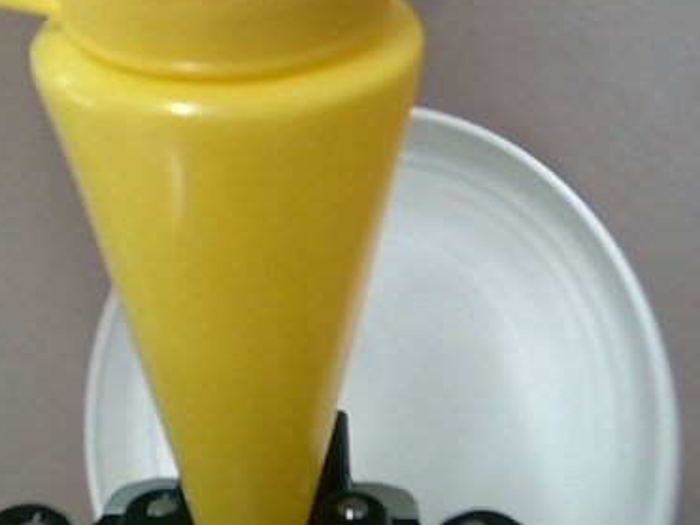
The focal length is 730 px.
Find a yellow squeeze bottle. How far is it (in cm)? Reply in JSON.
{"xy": [229, 55], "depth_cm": 7.7}
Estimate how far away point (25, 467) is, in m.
0.304
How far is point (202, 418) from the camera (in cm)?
10.0
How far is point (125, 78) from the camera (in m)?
0.079
